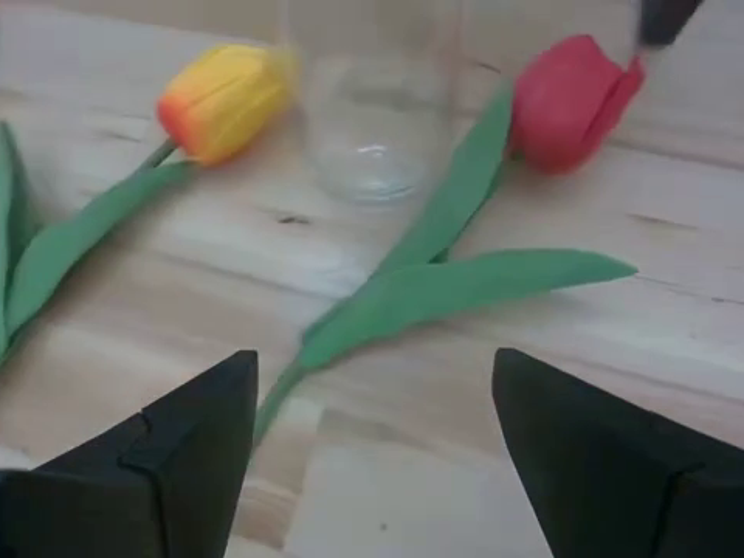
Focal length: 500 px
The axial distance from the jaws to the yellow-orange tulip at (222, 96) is 8 cm.
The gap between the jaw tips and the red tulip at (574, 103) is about 10 cm.
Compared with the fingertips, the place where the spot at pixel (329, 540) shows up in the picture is lower.
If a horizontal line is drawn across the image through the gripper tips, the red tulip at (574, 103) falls above it.
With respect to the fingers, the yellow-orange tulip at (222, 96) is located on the left.
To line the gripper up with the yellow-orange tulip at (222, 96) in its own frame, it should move 5 cm to the left and 5 cm up.
